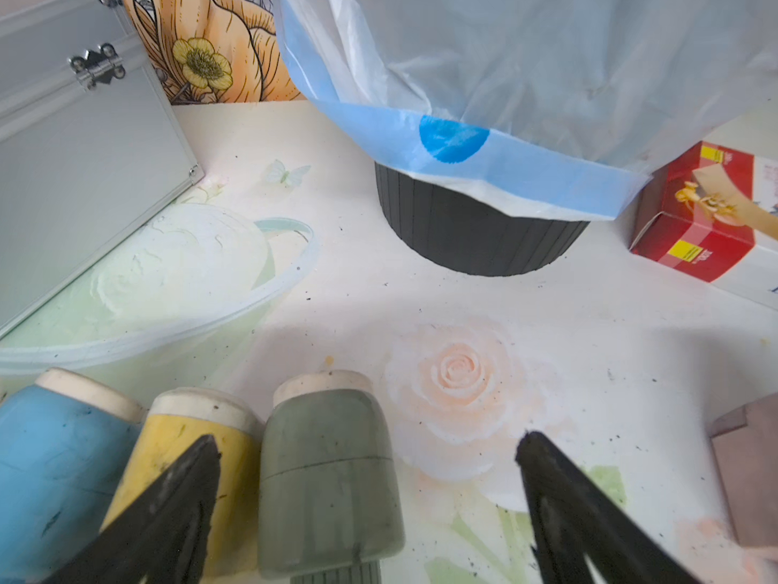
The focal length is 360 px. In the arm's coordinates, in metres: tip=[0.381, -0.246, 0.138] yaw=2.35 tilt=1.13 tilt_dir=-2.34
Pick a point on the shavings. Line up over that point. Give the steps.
Shavings: at (611, 373)
Spot straight below the gripper: (379, 486)
Offset right in the image ≈ 0.153 m
Offset up in the image ≈ 0.070 m
Image right, in the arm's axes = (cos(yaw), sin(yaw)) = (cos(2.35), sin(2.35)) = (-0.703, 0.711)
Image up, in the arm's axes = (-sin(yaw), cos(yaw)) = (-0.711, -0.703)
Move = offset right * image right + offset up * image up = 0.153 * (-0.703, 0.711) + 0.070 * (-0.711, -0.703) = (-0.157, 0.060) m
Target = tip + move = (0.381, -0.246) + (-0.157, 0.060) = (0.224, -0.186) m
Length of the move = sqrt((-0.157)^2 + 0.060^2) = 0.168 m
Already lined up (within 0.02 m)? 0.168 >= 0.02, so no
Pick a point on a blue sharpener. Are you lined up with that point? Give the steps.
Blue sharpener: at (28, 475)
Spot straight below the gripper: (379, 486)
Offset right in the image ≈ -0.136 m
Offset up in the image ≈ 0.004 m
Image right, in the arm's axes = (cos(yaw), sin(yaw)) = (cos(2.35), sin(2.35)) = (-0.703, 0.711)
Image up, in the arm's axes = (-sin(yaw), cos(yaw)) = (-0.711, -0.703)
Move = offset right * image right + offset up * image up = -0.136 * (-0.703, 0.711) + 0.004 * (-0.711, -0.703) = (0.093, -0.100) m
Target = tip + move = (0.381, -0.246) + (0.093, -0.100) = (0.474, -0.346) m
Length of the move = sqrt(0.093^2 + (-0.100)^2) = 0.137 m
Lined up (within 0.02 m)? 0.137 >= 0.02, so no
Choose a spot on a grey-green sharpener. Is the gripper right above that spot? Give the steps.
Grey-green sharpener: at (327, 470)
Spot straight below the gripper: (379, 486)
Offset right in the image ≈ -0.019 m
Offset up in the image ≈ 0.005 m
Image right, in the arm's axes = (cos(yaw), sin(yaw)) = (cos(2.35), sin(2.35)) = (-0.703, 0.711)
Image up, in the arm's axes = (-sin(yaw), cos(yaw)) = (-0.711, -0.703)
Move = offset right * image right + offset up * image up = -0.019 * (-0.703, 0.711) + 0.005 * (-0.711, -0.703) = (0.010, -0.017) m
Target = tip + move = (0.381, -0.246) + (0.010, -0.017) = (0.391, -0.263) m
Length of the move = sqrt(0.010^2 + (-0.017)^2) = 0.01972 m
Lined up (within 0.02 m)? 0.01972 < 0.02, so yes
